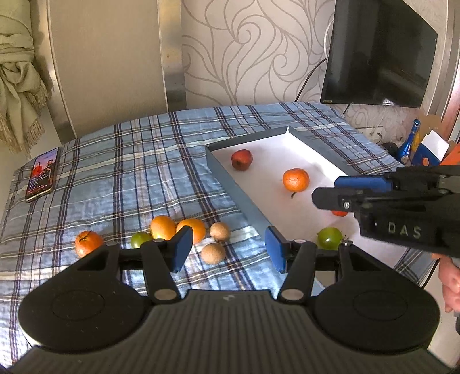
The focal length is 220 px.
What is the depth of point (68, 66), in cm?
36.6
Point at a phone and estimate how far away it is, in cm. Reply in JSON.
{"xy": [45, 172], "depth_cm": 33.4}
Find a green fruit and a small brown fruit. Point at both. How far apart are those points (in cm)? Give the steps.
Green fruit: at (329, 236), depth ≈ 22.2 cm
Small brown fruit: at (213, 252), depth ≈ 22.1 cm
Difference across the image ≈ 13.3 cm
Depth difference = 22.2 - 22.1 = 0.1 cm
Straight-line distance = √(difference across the image² + depth difference²) = √(13.3² + 0.1²) = 13.3 cm
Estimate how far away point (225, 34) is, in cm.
50.6
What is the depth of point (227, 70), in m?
0.583
